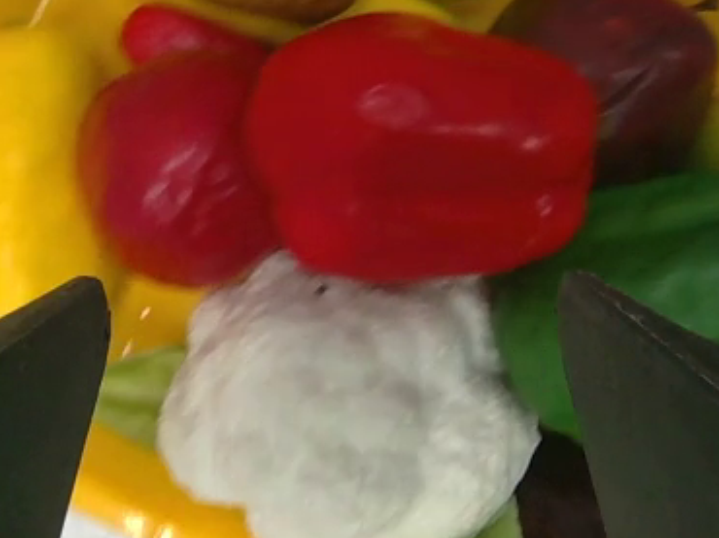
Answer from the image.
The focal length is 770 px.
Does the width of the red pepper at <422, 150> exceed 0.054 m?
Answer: Yes.
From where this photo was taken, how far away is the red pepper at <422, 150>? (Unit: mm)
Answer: About 191 mm from the camera.
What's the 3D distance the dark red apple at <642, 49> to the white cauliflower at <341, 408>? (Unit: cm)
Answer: About 13.5 cm.
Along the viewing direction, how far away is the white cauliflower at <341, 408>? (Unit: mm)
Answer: About 215 mm from the camera.
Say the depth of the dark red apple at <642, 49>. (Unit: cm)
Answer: Approximately 22.1 cm.
